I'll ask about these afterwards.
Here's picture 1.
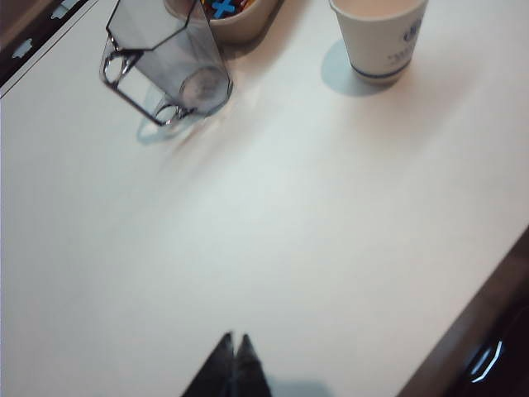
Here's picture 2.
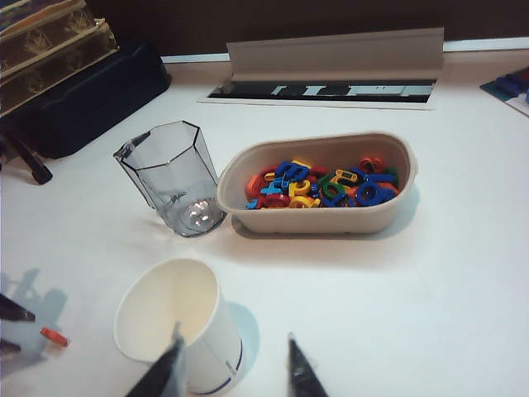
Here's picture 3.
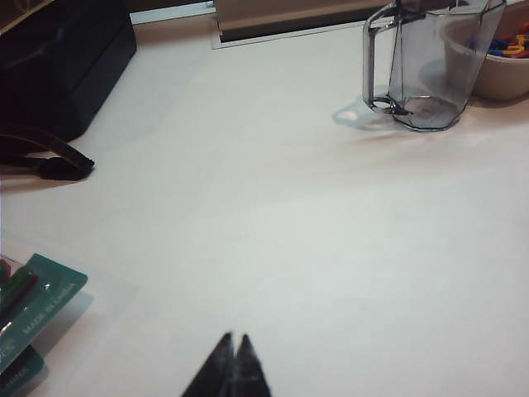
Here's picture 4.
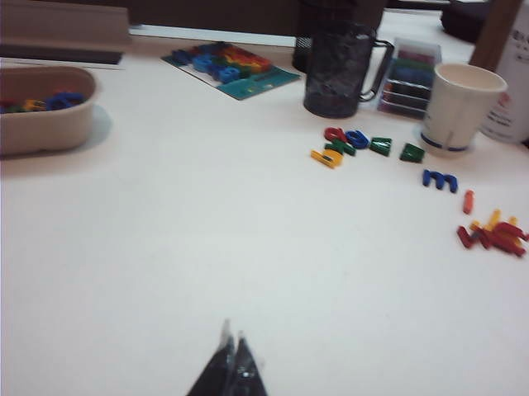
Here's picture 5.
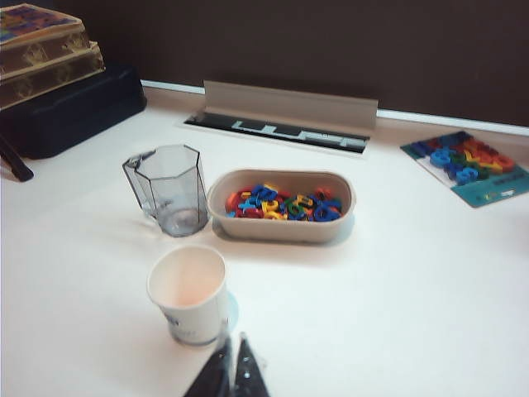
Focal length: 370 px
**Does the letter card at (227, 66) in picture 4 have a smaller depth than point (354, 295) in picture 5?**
no

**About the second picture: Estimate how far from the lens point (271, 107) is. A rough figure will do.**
around 57 cm

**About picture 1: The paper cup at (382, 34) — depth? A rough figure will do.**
around 27 cm

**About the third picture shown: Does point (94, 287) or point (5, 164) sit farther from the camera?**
point (5, 164)

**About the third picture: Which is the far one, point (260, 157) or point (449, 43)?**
point (260, 157)

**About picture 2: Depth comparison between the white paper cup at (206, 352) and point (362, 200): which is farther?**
point (362, 200)

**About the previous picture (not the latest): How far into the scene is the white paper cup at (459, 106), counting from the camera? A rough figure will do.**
around 38 cm

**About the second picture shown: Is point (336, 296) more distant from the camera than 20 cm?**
yes

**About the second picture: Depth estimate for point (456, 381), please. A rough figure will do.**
around 24 cm

